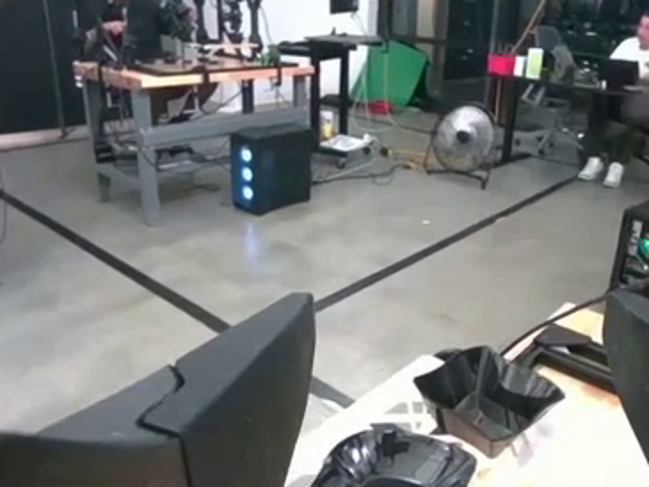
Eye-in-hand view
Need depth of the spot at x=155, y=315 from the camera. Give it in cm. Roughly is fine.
About 266 cm.
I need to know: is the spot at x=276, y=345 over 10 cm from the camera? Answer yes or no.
No.
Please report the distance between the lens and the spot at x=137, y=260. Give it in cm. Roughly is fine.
About 315 cm.
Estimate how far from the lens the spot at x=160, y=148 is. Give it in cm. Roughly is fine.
About 359 cm.
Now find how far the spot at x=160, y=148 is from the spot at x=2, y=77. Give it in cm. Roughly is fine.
About 186 cm.
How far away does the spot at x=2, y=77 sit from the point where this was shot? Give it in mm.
About 4598 mm.
